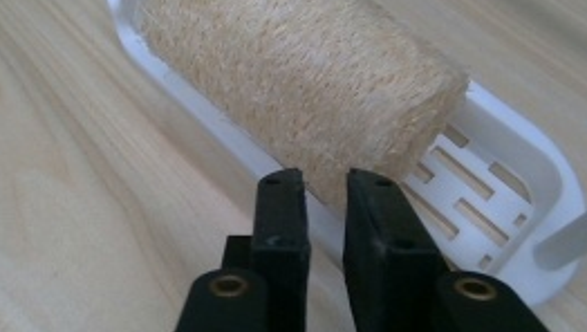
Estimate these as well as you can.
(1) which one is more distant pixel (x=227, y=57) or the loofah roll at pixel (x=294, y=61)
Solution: Pixel (x=227, y=57).
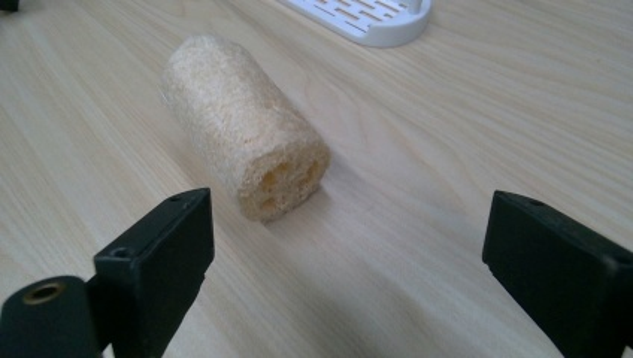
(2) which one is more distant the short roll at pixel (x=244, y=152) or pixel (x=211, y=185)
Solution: Pixel (x=211, y=185).
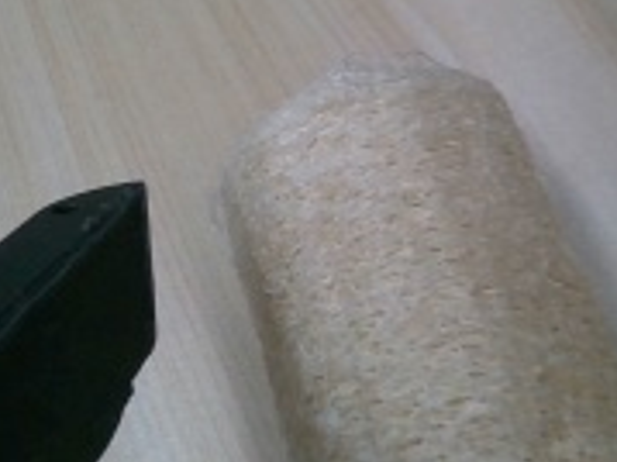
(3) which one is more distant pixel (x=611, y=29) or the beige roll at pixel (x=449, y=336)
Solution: Pixel (x=611, y=29).
